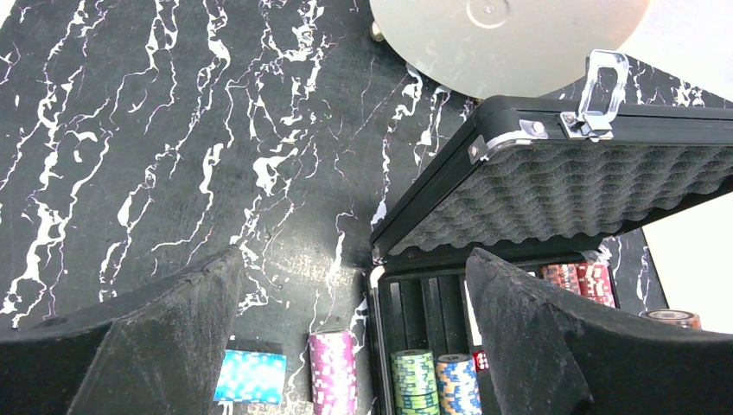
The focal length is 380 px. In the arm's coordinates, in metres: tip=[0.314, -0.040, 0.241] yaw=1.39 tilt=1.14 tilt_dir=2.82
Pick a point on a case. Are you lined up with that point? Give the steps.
Case: pixel (556, 173)
Where the gripper would land if it went straight down: (286, 283)
Error right in the image ≈ 0.154 m
Error up in the image ≈ 0.067 m
Image right, in the arm's axes = (cos(yaw), sin(yaw)) = (cos(1.39), sin(1.39)) = (0.180, 0.984)
Image up, in the arm's axes = (-sin(yaw), cos(yaw)) = (-0.984, 0.180)
Move = error right × image right + error up × image up = 0.154 × (0.180, 0.984) + 0.067 × (-0.984, 0.180) = (-0.038, 0.164) m
New position = tip + move = (0.314, -0.040) + (-0.038, 0.164) = (0.276, 0.124) m
Distance to move = √((-0.038)² + 0.164²) = 0.168 m
Lined up (within 0.02 m)? 0.168 ≥ 0.02, so no
